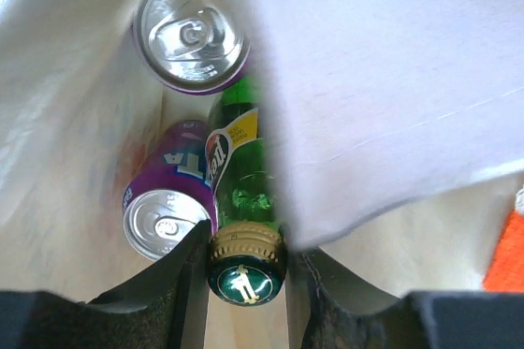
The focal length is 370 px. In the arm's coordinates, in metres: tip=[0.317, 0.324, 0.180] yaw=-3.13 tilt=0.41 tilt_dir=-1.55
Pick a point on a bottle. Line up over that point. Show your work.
Bottle: pixel (247, 260)
Going straight down, the gripper lands at: (247, 221)
Error right in the picture ~ 0.001 m
Error up in the picture ~ 0.007 m (measured in the arm's xy plane; from this camera angle, the point appears below the landing spot)
Picture right, in the arm's axes = (cos(yaw), sin(yaw)) = (cos(-3.13), sin(-3.13)) = (-1.000, -0.012)
Picture up, in the arm's axes = (-sin(yaw), cos(yaw)) = (0.012, -1.000)
Move = error right * picture right + error up * picture up = 0.001 * (-1.000, -0.012) + 0.007 * (0.012, -1.000) = (-0.001, -0.007) m
Goal = tip + move = (0.317, 0.324) + (-0.001, -0.007) = (0.316, 0.317) m
Distance to move = sqrt((-0.001)**2 + (-0.007)**2) = 0.007 m
Lined up before the move (within 0.02 m)? 0.007 < 0.02, so yes
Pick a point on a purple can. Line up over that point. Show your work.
Purple can: pixel (167, 198)
Going straight down, the gripper lands at: (247, 221)
Error right in the picture ~ -0.046 m
Error up in the picture ~ -0.022 m (measured in the arm's xy plane; from this camera angle, the point appears above the landing spot)
Picture right, in the arm's axes = (cos(yaw), sin(yaw)) = (cos(-3.13), sin(-3.13)) = (-1.000, -0.012)
Picture up, in the arm's axes = (-sin(yaw), cos(yaw)) = (0.012, -1.000)
Move = error right * picture right + error up * picture up = -0.046 * (-1.000, -0.012) + (-0.022) * (0.012, -1.000) = (0.046, 0.023) m
Goal = tip + move = (0.317, 0.324) + (0.046, 0.023) = (0.363, 0.347) m
Distance to move = sqrt(0.046**2 + 0.023**2) = 0.051 m
Lined up before the move (within 0.02 m)? 0.051 >= 0.02, so no
